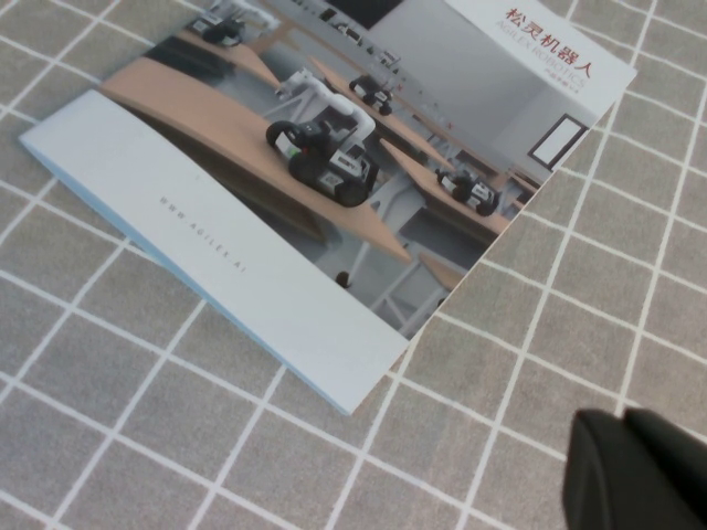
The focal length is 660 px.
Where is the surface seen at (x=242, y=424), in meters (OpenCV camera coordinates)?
(-0.045, 0.061, 0.284)

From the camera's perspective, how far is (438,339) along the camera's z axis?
31.4cm

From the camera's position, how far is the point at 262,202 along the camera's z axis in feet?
1.087

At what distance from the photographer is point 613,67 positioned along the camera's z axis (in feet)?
1.370

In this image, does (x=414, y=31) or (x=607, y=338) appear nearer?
(x=607, y=338)

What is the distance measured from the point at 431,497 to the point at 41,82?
29.3 centimetres

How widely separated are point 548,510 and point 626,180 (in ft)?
0.638

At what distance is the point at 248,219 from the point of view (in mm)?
326

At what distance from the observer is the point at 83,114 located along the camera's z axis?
0.339m

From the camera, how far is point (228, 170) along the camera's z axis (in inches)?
13.18

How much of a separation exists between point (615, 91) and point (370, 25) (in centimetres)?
15.5

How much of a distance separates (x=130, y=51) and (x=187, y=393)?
208 millimetres

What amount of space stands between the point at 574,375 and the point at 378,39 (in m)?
0.222

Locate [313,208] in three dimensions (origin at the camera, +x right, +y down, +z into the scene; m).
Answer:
(-0.018, -0.038, 0.335)

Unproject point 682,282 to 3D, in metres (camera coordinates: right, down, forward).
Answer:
(0.173, 0.000, 0.347)

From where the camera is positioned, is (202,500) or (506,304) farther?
(506,304)

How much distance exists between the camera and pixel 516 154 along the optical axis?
374 millimetres

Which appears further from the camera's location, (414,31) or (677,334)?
(414,31)

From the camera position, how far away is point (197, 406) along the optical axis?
28.5 cm

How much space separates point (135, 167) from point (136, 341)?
0.295 feet

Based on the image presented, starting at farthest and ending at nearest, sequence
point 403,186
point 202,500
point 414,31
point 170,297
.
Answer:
point 414,31
point 403,186
point 170,297
point 202,500

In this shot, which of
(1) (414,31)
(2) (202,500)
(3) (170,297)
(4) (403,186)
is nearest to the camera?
(2) (202,500)

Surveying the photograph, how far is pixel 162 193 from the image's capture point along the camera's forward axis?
0.324 m
